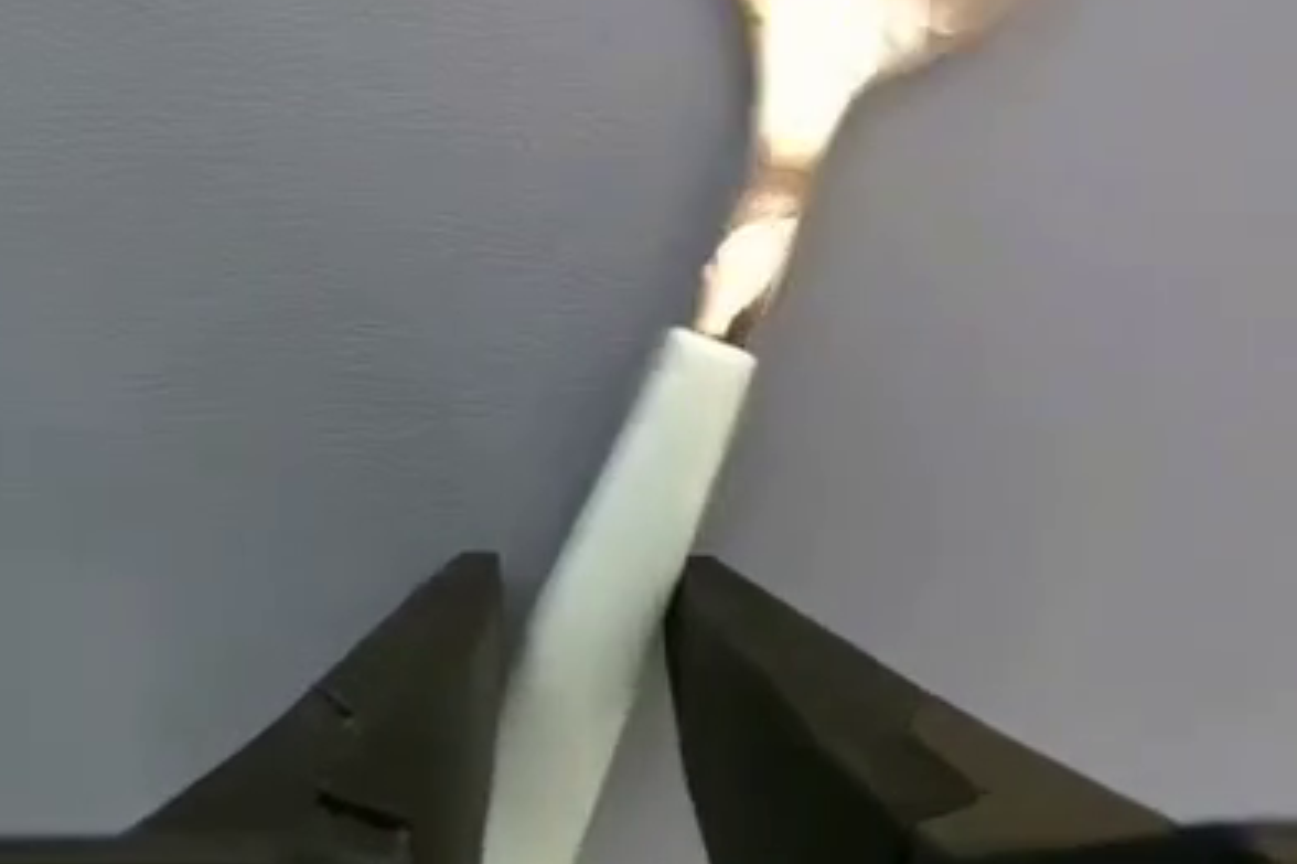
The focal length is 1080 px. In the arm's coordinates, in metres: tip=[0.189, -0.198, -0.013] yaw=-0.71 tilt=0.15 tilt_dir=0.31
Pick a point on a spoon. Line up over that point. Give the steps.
Spoon: pixel (670, 455)
Where the gripper would land: (609, 620)
Offset right in the picture: about 0.004 m
Offset up in the picture: about 0.020 m
Picture right, in the arm's axes = (cos(yaw), sin(yaw)) = (cos(-0.71), sin(-0.71)) = (0.758, -0.652)
Picture up, in the arm's axes = (-sin(yaw), cos(yaw)) = (0.652, 0.758)
Move = offset right * picture right + offset up * picture up = 0.004 * (0.758, -0.652) + 0.020 * (0.652, 0.758) = (0.016, 0.013) m
Target = tip + move = (0.189, -0.198) + (0.016, 0.013) = (0.205, -0.185) m
Distance to move = sqrt(0.016^2 + 0.013^2) = 0.021 m
Lined up already (within 0.02 m)? 0.021 >= 0.02, so no
